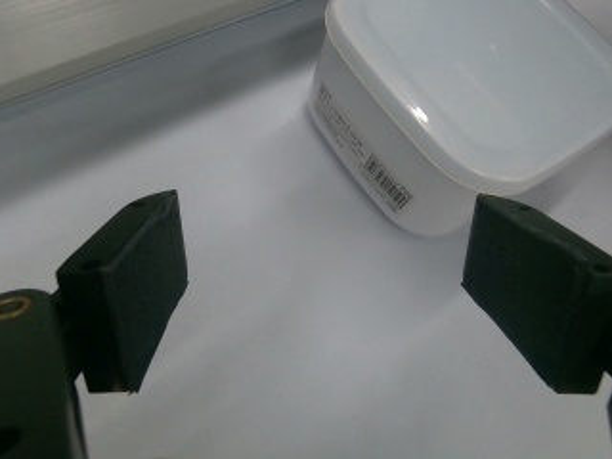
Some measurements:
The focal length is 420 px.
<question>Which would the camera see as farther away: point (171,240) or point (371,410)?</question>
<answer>Depth comparison of point (171,240) and point (371,410): the farther is point (371,410).</answer>
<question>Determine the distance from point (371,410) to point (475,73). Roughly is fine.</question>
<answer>distance from point (371,410) to point (475,73) is roughly 14 cm</answer>
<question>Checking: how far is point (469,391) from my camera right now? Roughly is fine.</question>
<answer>Point (469,391) is at a depth of 18 cm.</answer>
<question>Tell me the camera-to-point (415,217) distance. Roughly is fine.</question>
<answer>The distance from the camera to point (415,217) is 19 cm.</answer>
